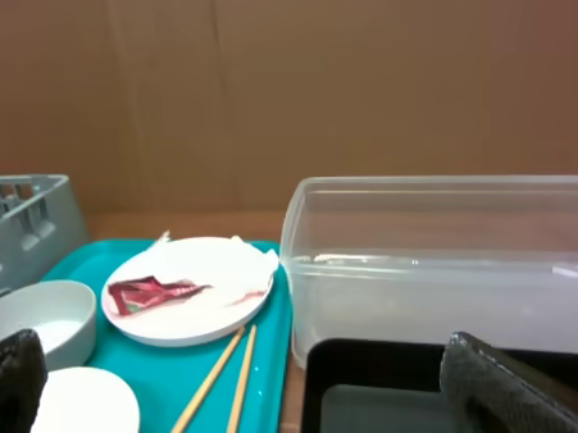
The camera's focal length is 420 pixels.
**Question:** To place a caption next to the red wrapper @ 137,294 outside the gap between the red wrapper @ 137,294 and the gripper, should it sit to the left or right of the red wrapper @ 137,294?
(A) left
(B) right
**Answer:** A

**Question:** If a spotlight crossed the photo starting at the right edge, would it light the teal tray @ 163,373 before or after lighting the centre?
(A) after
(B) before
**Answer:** A

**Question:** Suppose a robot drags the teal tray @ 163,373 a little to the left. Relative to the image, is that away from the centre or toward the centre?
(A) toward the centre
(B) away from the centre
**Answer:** B

